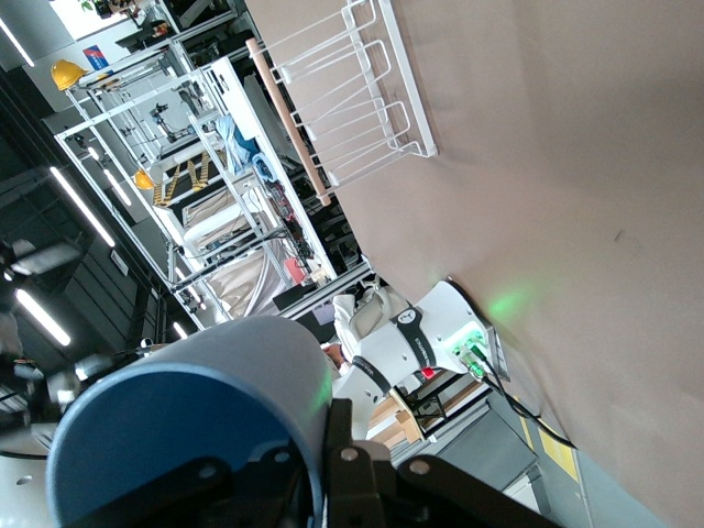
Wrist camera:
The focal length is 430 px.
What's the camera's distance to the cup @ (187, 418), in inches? 7.0 inches
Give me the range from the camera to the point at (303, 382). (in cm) 14.2 centimetres
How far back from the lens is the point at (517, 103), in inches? 17.7 inches
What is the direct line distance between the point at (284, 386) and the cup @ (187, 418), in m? 0.074 metres
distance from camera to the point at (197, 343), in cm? 13.6 centimetres
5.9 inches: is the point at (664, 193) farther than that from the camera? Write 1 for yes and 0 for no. 1
